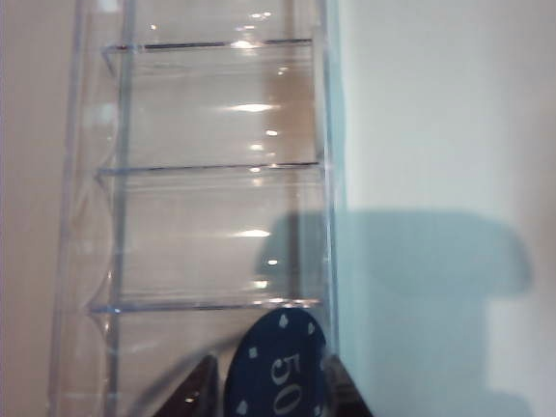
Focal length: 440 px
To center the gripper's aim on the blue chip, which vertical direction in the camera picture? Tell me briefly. It has to go down to point at the blue chip.
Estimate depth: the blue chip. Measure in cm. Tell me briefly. About 10.6 centimeters from the camera.
